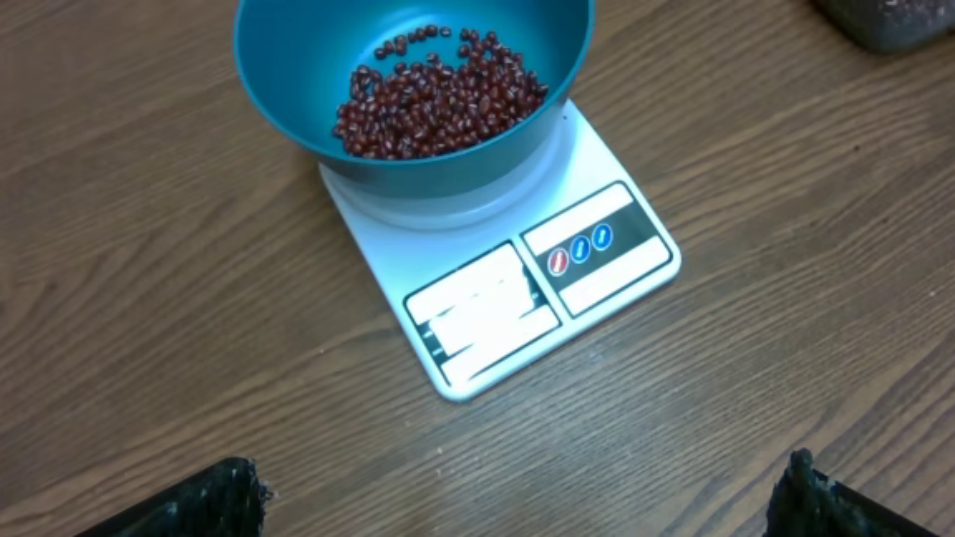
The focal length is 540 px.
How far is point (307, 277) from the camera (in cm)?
31.6
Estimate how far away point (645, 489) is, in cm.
27.1
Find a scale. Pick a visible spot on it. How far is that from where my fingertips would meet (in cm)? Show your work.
Where the fingertips would meet: at (519, 490), depth ≈ 9.5 cm
Scale: at (509, 262), depth ≈ 29.3 cm
Ahead = object depth - fingertip depth = 29.3 - 9.5 = 19.8 cm
Right of the fingertips ≈ -0.7 cm
Down from the fingertips ≈ -5.4 cm
Total distance = √(ahead² + right² + down²) = √(19.8² + (-0.7)² + (-5.4)²) = 20.5 cm
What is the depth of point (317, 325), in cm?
30.6
